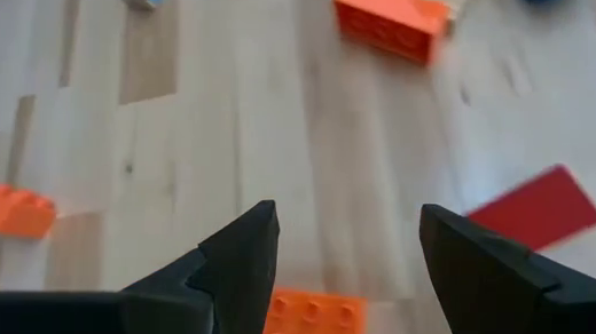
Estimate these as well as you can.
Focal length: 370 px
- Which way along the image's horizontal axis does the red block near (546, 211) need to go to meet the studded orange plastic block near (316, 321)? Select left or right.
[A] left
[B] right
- A
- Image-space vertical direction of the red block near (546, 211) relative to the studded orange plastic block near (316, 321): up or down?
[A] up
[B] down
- A
